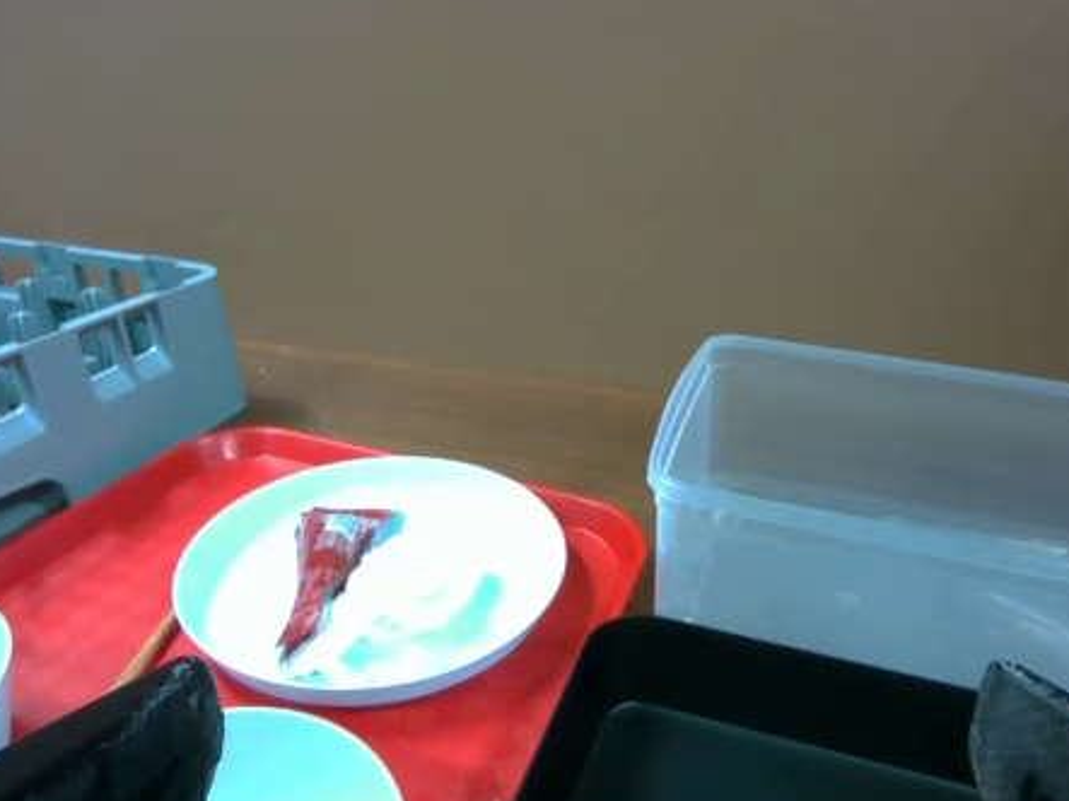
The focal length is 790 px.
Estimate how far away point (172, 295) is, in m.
0.487
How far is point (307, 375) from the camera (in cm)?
62.4
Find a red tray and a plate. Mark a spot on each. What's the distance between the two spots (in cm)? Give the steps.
Red tray: pixel (76, 580), depth ≈ 38.3 cm
Plate: pixel (454, 582), depth ≈ 39.3 cm
Difference in the image plane ≈ 18.6 cm
Depth difference = 39.3 - 38.3 = 1.0 cm
Straight-line distance = sqrt(difference in the image plane^2 + depth difference^2) = sqrt(18.6^2 + 1.0^2) = 18.6 cm
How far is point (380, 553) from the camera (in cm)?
40.8
